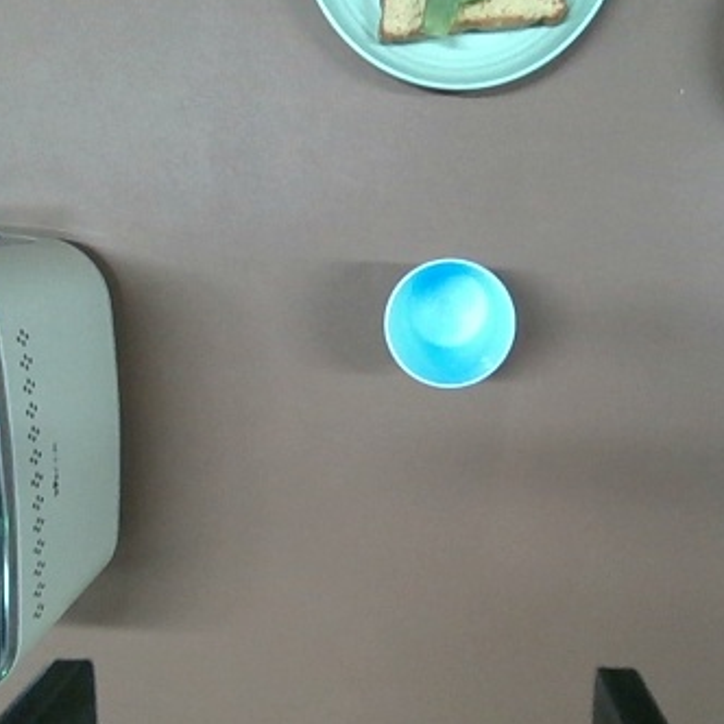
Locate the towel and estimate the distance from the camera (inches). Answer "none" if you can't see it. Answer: none
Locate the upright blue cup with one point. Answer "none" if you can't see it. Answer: (448, 323)
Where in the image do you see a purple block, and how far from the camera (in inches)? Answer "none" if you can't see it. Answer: none
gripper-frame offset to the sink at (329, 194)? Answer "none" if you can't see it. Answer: none
